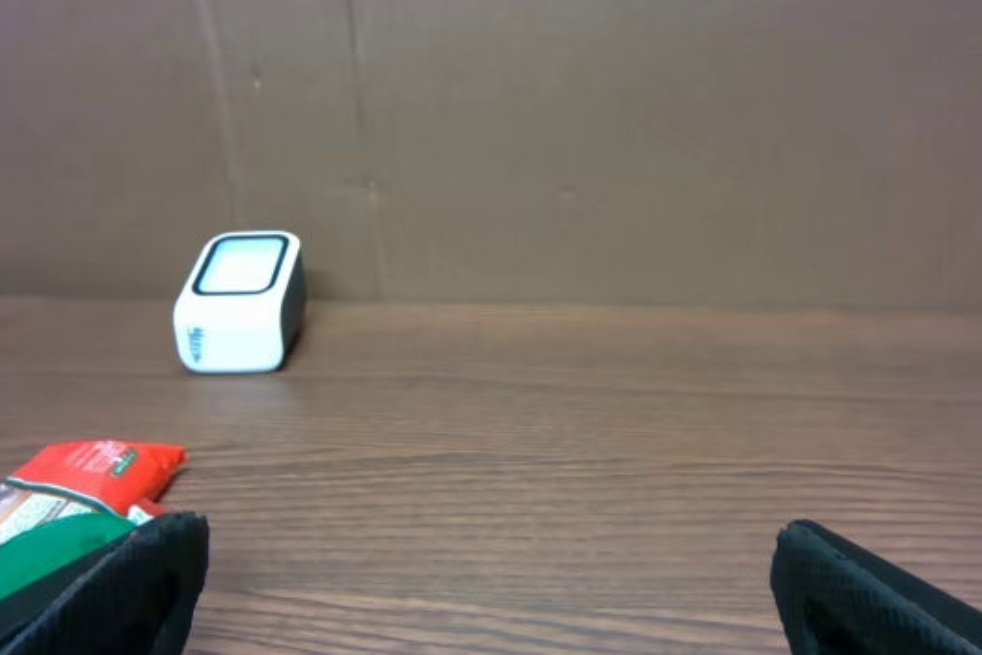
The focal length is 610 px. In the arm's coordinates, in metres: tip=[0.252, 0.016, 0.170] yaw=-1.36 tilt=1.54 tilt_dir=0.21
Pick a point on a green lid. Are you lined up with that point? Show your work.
Green lid: pixel (17, 553)
Where the gripper would land, going straight down: below the image
Offset right in the image: about -0.181 m
Offset up in the image: about 0.095 m
Image right, in the arm's axes = (cos(yaw), sin(yaw)) = (cos(-1.36), sin(-1.36)) = (0.209, -0.978)
Image up, in the arm's axes = (-sin(yaw), cos(yaw)) = (0.978, 0.209)
Move = offset right * image right + offset up * image up = -0.181 * (0.209, -0.978) + 0.095 * (0.978, 0.209) = (0.055, 0.197) m
New position = tip + move = (0.252, 0.016) + (0.055, 0.197) = (0.307, 0.213) m
Distance to move = sqrt(0.055^2 + 0.197^2) = 0.205 m
Lined up (within 0.02 m)? 0.205 >= 0.02, so no
